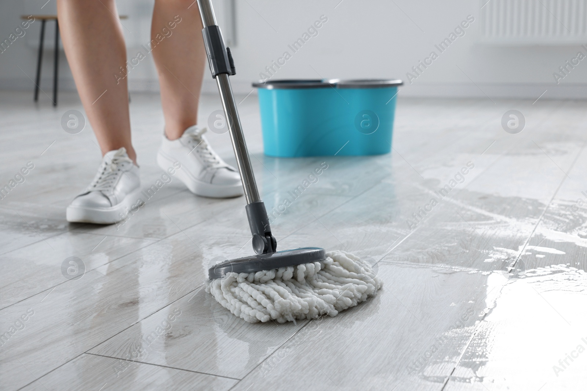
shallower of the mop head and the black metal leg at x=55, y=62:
the mop head
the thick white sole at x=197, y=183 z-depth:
7.6 feet
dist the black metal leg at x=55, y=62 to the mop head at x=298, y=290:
11.8 feet
